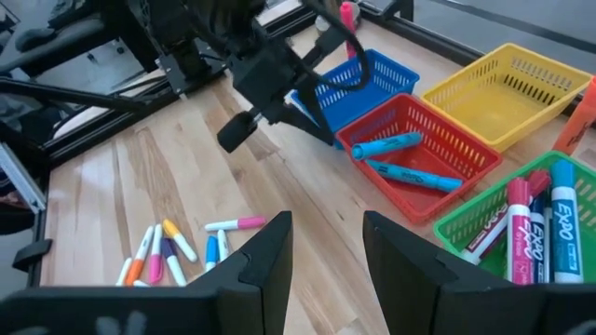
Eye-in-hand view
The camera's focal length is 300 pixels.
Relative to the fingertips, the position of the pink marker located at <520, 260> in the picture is lower.
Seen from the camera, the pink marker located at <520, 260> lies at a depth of 24.9 cm.
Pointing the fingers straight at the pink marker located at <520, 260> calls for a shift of 17.4 cm to the right and 10.3 cm down.
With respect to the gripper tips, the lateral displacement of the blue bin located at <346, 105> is 6.5 cm to the right.
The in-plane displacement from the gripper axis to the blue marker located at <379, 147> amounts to 8.7 cm to the right and 5.0 cm down.
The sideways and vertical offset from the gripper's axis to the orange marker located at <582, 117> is 25.4 cm to the right and 0.2 cm up.
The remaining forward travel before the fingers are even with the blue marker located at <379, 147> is 25.9 cm.
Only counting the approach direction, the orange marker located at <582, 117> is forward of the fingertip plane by 18.3 cm.
